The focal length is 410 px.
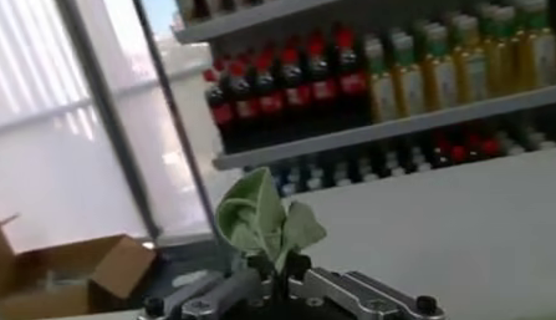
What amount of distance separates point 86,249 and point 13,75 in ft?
3.121

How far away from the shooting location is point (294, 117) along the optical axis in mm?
1107

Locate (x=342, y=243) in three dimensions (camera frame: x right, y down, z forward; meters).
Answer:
(0.077, 0.100, 0.500)

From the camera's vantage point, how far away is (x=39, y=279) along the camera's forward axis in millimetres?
2091

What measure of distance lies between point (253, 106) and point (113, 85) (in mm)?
1053

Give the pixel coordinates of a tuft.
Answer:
(264, 216)

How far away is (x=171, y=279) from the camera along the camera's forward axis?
1924 millimetres

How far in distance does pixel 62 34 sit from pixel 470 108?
171.5 centimetres

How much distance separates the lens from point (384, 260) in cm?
45.2

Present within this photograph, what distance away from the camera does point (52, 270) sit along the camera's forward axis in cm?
212.5

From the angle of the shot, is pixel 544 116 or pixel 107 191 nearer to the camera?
pixel 544 116

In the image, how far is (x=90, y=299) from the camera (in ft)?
5.313

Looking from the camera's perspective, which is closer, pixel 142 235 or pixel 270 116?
pixel 270 116

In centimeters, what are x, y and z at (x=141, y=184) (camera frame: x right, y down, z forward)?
(-69.2, 12.5, 202.7)

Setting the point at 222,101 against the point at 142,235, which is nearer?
the point at 222,101

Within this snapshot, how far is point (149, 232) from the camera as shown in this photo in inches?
82.91

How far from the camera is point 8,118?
2.007 meters

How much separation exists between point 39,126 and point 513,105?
202.9cm
